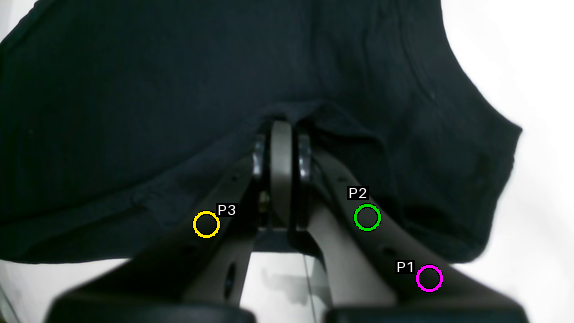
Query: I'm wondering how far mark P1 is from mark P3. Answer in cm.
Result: 5.4 cm
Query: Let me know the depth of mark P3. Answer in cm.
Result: 6.6 cm
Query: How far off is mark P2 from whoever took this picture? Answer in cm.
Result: 6.7 cm
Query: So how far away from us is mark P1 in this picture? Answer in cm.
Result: 5.1 cm
